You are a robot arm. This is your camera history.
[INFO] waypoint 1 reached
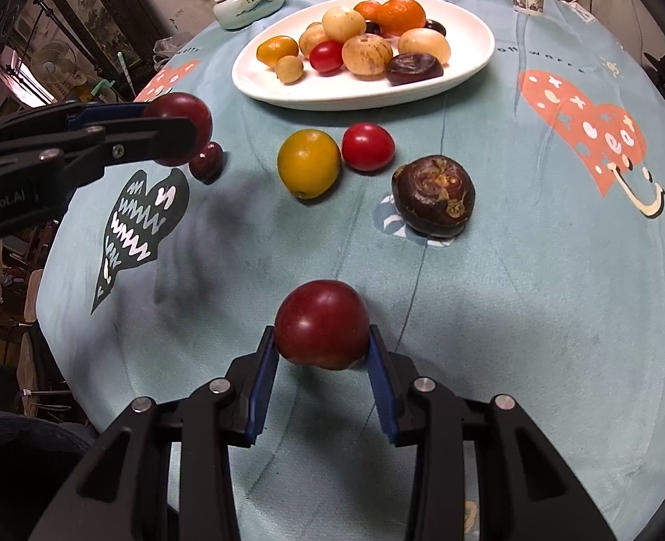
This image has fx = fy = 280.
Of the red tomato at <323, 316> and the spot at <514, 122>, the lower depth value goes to the red tomato at <323, 316>.
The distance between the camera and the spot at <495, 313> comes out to 4.7 in.
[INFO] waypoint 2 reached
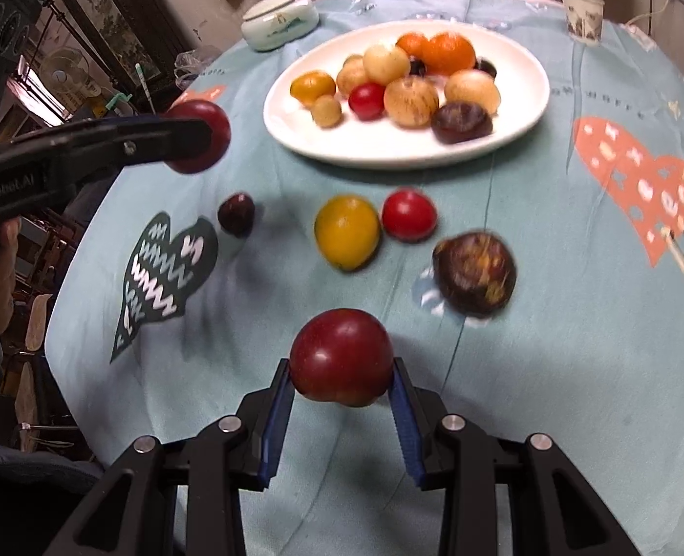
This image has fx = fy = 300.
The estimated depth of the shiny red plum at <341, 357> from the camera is 3.8 in.
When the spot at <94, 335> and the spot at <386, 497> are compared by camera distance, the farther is the spot at <94, 335>.
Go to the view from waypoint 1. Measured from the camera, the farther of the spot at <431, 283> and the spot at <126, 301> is the spot at <126, 301>.
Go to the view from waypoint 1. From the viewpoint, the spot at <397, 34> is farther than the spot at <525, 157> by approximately 1.5 in.
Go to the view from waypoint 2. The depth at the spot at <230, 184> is 9.8 in.
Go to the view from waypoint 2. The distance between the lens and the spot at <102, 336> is 9.2 in.
